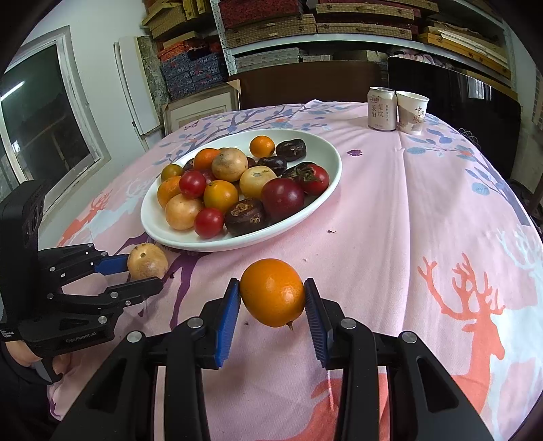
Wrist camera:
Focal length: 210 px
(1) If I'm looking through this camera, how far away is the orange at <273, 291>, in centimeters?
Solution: 10.5 cm.
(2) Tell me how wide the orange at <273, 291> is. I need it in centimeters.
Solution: 4.0 cm.
